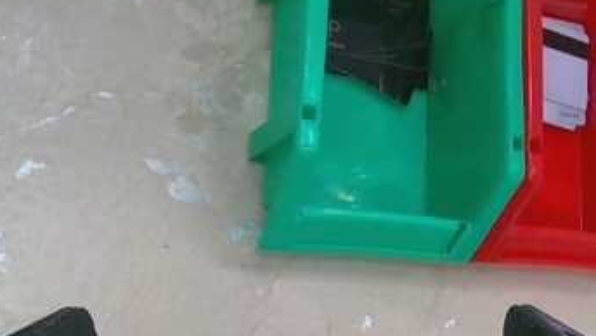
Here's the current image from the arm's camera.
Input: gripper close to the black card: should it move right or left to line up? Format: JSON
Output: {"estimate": "right"}
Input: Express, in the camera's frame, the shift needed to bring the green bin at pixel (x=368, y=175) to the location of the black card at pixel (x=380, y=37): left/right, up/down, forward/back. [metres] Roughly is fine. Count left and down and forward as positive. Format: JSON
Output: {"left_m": -0.01, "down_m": -0.08, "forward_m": 0.00}
